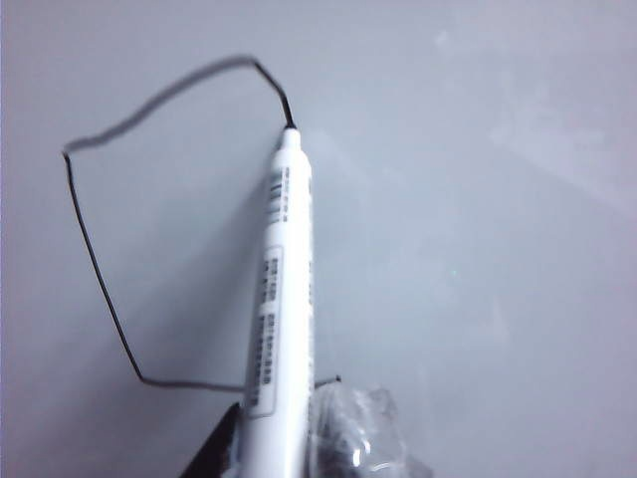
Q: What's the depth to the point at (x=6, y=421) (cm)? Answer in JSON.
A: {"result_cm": 22}
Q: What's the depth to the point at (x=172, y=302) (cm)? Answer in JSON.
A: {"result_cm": 19}
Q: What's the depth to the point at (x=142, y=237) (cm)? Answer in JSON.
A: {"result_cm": 18}
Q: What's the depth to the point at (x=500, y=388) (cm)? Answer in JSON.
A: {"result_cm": 19}
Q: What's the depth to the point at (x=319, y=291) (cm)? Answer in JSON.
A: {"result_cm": 19}
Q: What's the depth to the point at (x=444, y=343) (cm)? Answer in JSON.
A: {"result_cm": 19}
